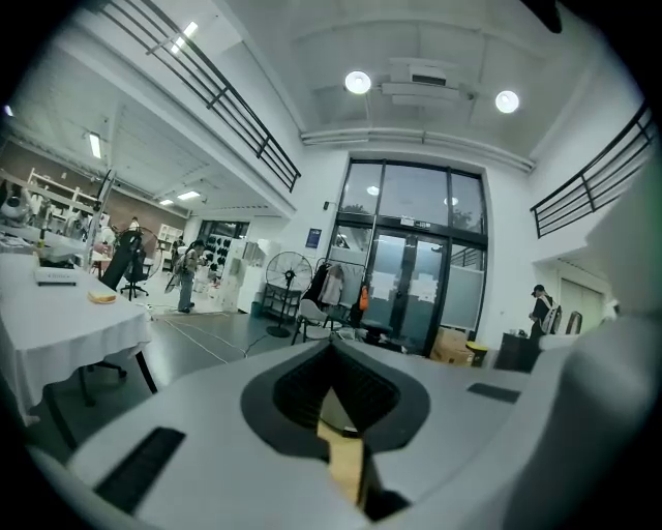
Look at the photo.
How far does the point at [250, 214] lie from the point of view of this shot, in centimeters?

415.5 centimeters

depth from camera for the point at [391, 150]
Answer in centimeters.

324.1 centimeters

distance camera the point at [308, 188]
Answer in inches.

146.7 inches

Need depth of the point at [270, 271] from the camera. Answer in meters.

2.895 meters

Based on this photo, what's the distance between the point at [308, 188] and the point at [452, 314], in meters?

4.397 meters

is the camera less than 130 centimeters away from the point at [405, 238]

no

